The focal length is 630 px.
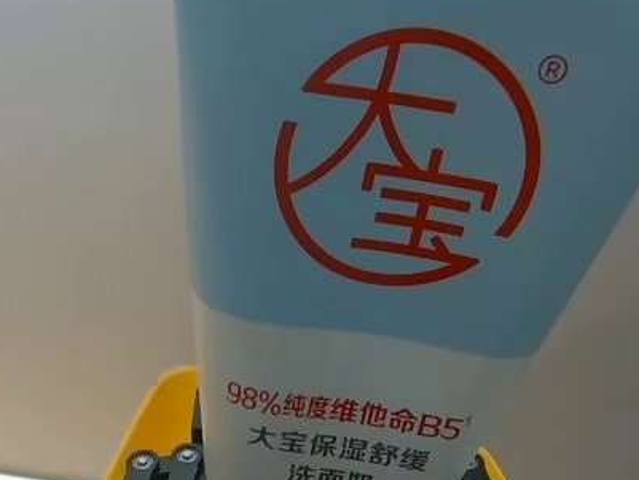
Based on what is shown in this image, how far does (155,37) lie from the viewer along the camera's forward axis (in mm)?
352

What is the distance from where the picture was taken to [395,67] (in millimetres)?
82

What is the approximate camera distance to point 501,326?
101mm

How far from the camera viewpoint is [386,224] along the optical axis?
0.301 feet

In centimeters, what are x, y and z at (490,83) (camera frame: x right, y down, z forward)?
(2.1, -2.0, 8.3)

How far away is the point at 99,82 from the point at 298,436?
0.989 ft

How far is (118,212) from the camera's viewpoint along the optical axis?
1.229ft

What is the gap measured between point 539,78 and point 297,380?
0.188ft

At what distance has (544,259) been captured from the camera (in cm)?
9.5

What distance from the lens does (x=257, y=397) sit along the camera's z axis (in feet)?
0.34

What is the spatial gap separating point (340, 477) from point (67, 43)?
315 millimetres

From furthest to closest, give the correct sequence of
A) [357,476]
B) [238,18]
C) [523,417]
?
[523,417] → [357,476] → [238,18]

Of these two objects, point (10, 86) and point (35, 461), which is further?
point (35, 461)

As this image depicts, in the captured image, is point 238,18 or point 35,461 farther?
point 35,461

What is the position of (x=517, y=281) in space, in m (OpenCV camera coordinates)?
(0.029, 0.006, 0.097)

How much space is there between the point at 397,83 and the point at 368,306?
3.4 cm

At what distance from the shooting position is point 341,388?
0.340 ft

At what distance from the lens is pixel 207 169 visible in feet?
0.30

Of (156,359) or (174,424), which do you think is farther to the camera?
(156,359)

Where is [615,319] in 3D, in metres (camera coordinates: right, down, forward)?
(0.198, 0.054, 0.435)

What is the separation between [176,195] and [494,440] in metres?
0.28

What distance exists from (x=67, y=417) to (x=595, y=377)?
0.37 meters

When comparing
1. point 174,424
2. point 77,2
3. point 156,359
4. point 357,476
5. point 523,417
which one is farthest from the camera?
point 523,417
